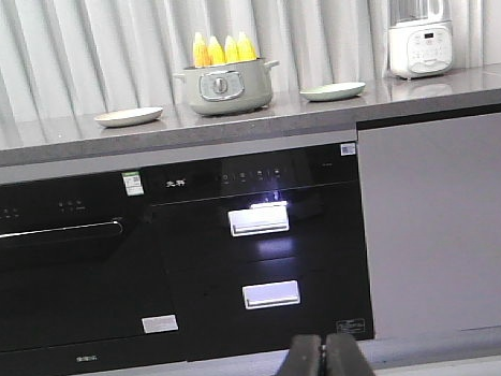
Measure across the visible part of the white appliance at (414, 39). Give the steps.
Physical size ≈ 20.6 cm
Edges: (388, 39), (452, 39)
Apparent size = 452 - 388 = 64 px
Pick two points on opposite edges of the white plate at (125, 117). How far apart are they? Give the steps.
Physical size ≈ 17.9 cm
Edges: (96, 121), (160, 114)
Apparent size = sqrt((160 - 96)^2 + (121 - 114)^2) = 64 px
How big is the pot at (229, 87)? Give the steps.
Physical size ≈ 24.1 cm
Edges: (186, 93), (271, 82)
Apparent size = sqrt((271 - 186)^2 + (93 - 82)^2) = 86 px
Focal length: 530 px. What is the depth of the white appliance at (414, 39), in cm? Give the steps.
Depth = focal length * physical size / apparent size = 530 * 20.6 / 64 = 170.6 cm
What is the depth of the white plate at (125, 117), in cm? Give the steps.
Depth = focal length * physical size / apparent size = 530 * 17.9 / 64 = 148.2 cm
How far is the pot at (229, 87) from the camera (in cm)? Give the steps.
Depth = focal length * physical size / apparent size = 530 * 24.1 / 86 = 148.5 cm
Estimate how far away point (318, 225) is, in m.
1.537
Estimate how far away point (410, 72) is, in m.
1.772
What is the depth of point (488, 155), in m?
1.470
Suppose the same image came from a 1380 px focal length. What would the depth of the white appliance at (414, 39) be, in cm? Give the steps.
Depth = focal length * physical size / apparent size = 1380 * 20.6 / 64 = 444.2 cm
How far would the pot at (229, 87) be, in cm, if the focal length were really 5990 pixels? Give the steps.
Depth = focal length * physical size / apparent size = 5990 * 24.1 / 86 = 1678.6 cm
